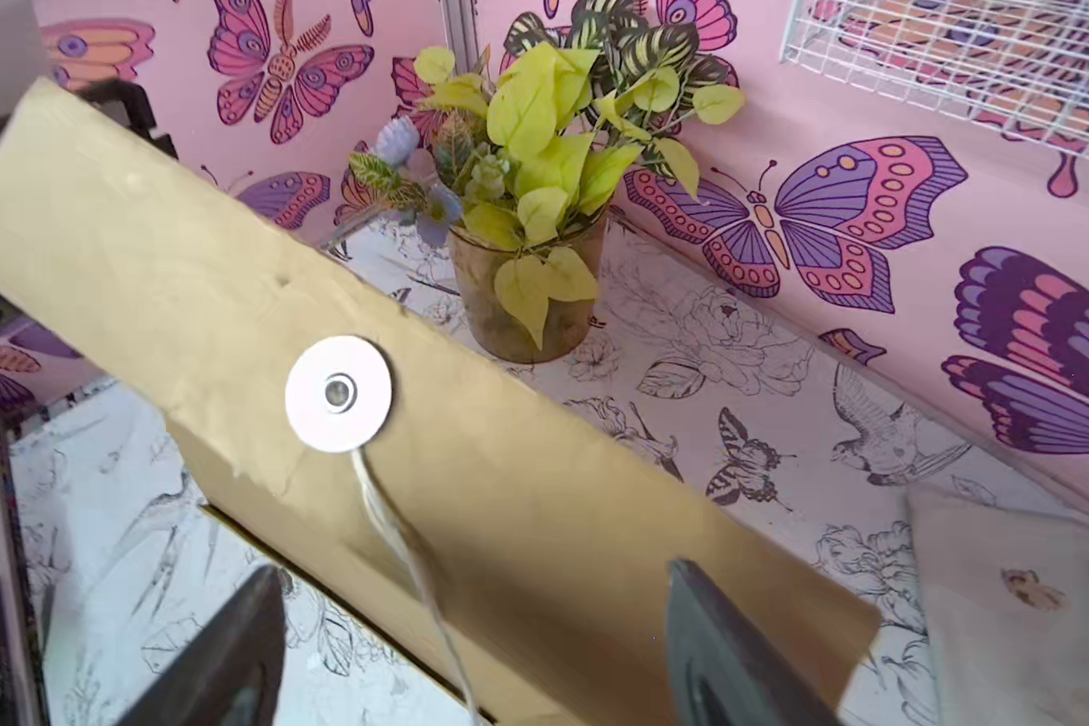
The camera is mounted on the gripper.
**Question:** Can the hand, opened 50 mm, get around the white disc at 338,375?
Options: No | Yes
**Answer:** Yes

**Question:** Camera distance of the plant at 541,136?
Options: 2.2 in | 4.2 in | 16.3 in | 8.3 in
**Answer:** 16.3 in

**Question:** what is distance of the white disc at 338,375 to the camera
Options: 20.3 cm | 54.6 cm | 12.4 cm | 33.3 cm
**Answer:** 12.4 cm

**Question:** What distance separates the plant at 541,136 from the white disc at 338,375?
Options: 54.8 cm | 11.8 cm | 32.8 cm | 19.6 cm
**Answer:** 32.8 cm

